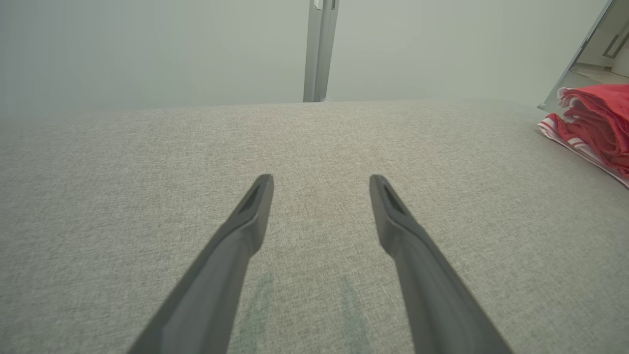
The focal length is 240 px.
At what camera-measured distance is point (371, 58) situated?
0.658 m

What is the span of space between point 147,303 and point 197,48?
0.531 metres

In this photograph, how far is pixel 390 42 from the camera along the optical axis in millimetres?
643

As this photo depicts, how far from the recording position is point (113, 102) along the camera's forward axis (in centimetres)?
51.0

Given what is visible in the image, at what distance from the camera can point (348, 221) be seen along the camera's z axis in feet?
0.574

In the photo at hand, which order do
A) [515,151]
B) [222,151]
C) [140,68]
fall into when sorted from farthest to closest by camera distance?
[140,68]
[515,151]
[222,151]

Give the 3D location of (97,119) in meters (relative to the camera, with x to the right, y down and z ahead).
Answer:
(-0.232, -0.054, 0.246)

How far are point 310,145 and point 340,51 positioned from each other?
480 millimetres

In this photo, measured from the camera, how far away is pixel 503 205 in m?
0.209

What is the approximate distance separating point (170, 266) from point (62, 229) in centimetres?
7.9

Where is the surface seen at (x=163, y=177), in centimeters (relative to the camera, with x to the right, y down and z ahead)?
(-12.0, 0.6, 18.9)

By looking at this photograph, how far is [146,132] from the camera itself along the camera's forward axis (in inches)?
9.36

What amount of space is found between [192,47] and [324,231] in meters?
0.523

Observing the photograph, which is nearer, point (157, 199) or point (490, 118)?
point (157, 199)

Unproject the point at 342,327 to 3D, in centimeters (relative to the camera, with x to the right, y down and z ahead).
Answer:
(1.4, 8.1, 12.3)

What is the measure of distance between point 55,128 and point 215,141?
16.3 centimetres

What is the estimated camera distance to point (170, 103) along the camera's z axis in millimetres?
558

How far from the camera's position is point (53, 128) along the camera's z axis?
227 millimetres

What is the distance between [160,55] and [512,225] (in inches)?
24.88

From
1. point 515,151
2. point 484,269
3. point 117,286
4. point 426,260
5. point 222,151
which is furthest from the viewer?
point 515,151

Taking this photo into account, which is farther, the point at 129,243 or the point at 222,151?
the point at 222,151

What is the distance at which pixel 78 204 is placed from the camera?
0.523 ft

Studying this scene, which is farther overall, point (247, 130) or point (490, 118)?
point (490, 118)
